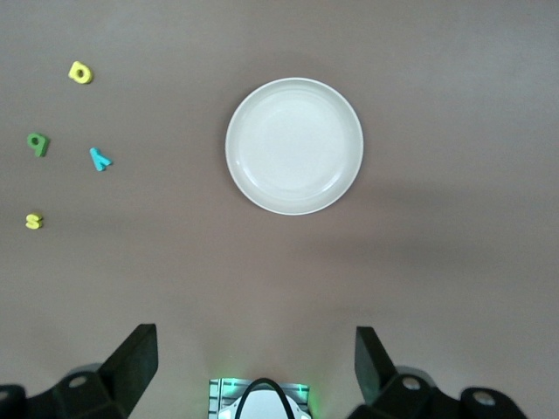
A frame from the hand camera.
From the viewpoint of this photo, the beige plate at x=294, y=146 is 19.9 inches away.
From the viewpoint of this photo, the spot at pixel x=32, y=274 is 22.8 inches away.
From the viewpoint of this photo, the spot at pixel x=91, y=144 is 20.0 inches away.
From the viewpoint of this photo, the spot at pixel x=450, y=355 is 25.2 inches away.
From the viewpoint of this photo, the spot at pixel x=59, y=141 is 19.9 inches away.
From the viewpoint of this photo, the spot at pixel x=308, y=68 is 18.7 inches away.
